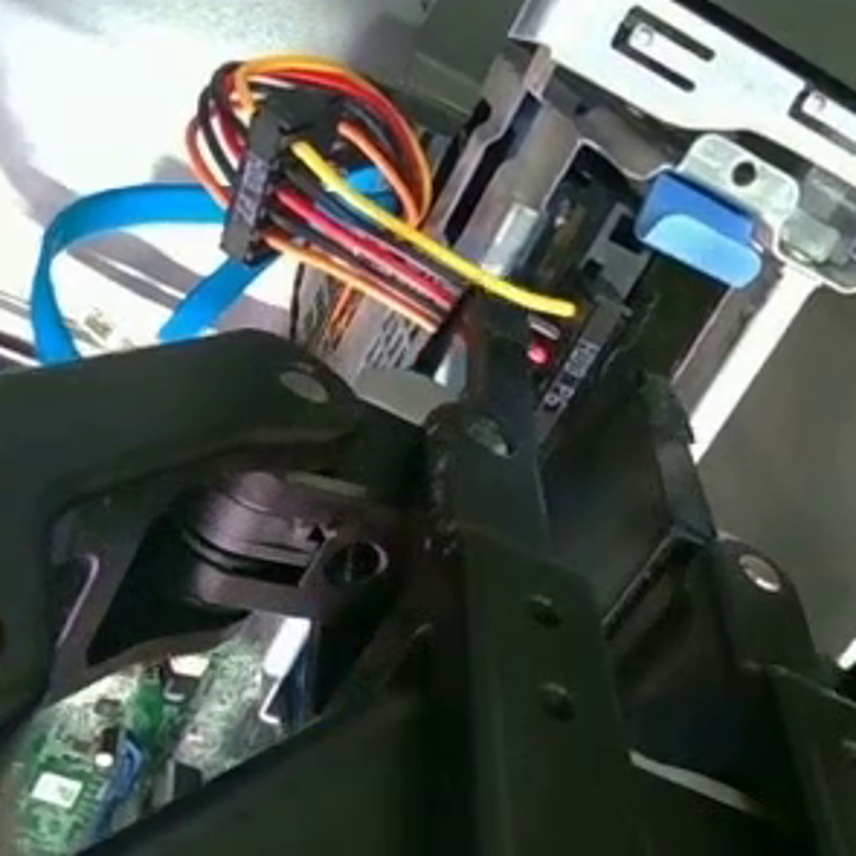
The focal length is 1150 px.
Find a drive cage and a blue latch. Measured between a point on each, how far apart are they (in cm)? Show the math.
Drive cage: at (834, 207), depth: about 15.7 cm
Blue latch: at (694, 224), depth: about 15.0 cm
Gap in the image plane: about 2.1 cm
Depth gap = 15.7 - 15.0 = 0.7 cm
Distance = sqrt(gap in the image plane^2 + depth gap^2) = sqrt(2.1^2 + 0.7^2) = 2.2 cm
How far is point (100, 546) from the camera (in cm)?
8.9
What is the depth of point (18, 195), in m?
0.29
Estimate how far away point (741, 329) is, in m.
0.17
